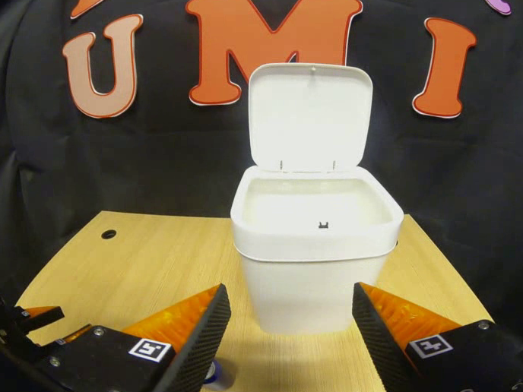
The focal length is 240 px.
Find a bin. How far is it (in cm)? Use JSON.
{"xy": [316, 240], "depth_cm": 23.5}
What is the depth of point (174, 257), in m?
0.55
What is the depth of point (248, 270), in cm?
26.4
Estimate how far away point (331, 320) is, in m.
0.32
